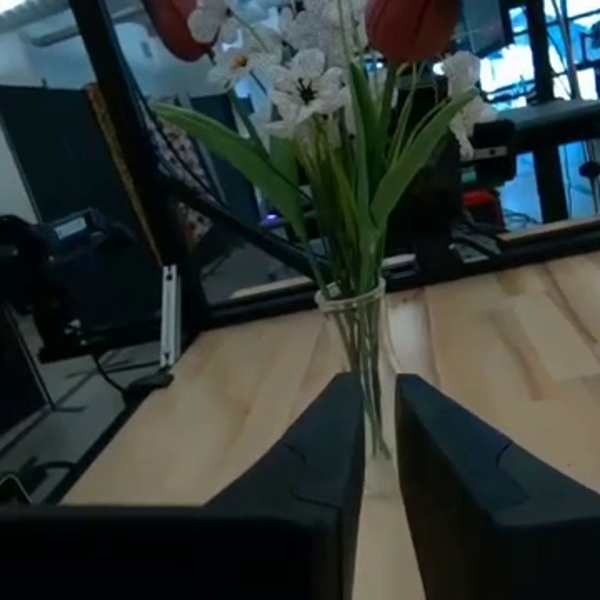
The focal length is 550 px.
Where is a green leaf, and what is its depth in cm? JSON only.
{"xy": [397, 180], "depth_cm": 27.5}
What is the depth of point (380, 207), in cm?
28.8
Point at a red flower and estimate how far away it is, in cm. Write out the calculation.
Pixel: (415, 34)
Edge pixels: (367, 31), (454, 31)
Span in pixels = 454 - 367 = 87 px
True span ≈ 3.3 cm
Distance = focal length * true span / span in pixels = 550 * 3.3 / 87 = 20.9 cm
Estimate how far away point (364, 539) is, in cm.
33.7
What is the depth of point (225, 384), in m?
0.612
